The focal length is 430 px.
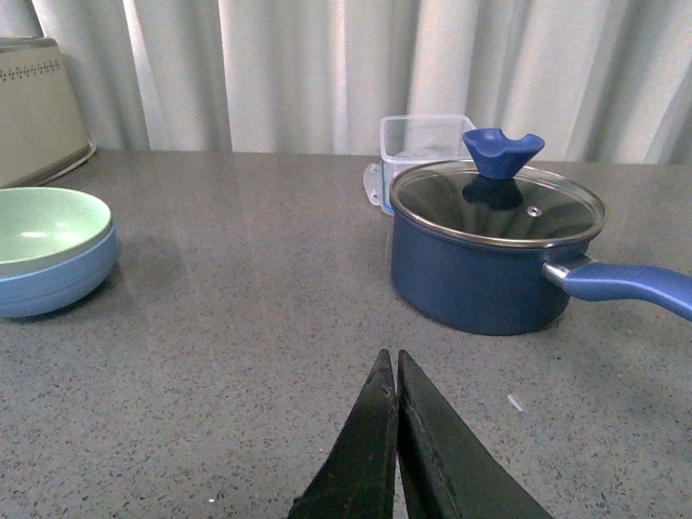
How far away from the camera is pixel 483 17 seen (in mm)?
637

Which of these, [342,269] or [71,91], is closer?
[342,269]

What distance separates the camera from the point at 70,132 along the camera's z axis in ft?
2.260

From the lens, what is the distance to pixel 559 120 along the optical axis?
2.281ft

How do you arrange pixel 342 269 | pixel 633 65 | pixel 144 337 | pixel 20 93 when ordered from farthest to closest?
1. pixel 633 65
2. pixel 20 93
3. pixel 342 269
4. pixel 144 337

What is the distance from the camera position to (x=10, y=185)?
0.581m

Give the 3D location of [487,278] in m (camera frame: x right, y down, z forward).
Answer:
(0.102, 0.010, 0.313)

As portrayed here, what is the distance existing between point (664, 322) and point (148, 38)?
773 mm

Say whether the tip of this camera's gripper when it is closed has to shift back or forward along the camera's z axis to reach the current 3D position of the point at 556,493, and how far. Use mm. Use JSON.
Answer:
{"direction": "forward", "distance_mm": 135}

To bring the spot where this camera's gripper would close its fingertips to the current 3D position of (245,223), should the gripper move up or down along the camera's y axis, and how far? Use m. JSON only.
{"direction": "up", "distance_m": 0.073}

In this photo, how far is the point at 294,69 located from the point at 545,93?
40.4 cm

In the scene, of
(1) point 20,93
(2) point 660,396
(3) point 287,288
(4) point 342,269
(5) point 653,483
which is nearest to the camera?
(5) point 653,483

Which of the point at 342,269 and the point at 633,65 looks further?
the point at 633,65

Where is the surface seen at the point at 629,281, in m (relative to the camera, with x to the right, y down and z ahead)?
(0.167, 0.010, 0.252)

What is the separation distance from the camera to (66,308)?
1.224 ft

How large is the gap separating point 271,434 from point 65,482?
11.6 centimetres

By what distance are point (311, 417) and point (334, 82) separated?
576mm

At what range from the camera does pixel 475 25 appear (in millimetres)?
629

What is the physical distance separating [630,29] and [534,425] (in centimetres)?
67.9

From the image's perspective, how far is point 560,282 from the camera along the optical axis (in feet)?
0.966

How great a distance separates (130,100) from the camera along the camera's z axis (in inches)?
29.43

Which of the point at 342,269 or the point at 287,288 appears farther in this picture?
the point at 342,269

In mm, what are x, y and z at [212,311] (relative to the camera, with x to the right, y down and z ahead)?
(-116, 41, 372)

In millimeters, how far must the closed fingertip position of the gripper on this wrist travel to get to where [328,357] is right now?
230

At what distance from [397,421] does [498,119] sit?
2.421 feet

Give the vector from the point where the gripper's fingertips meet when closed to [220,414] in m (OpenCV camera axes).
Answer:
(-0.090, 0.075, 0.179)

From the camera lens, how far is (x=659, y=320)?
36.4cm
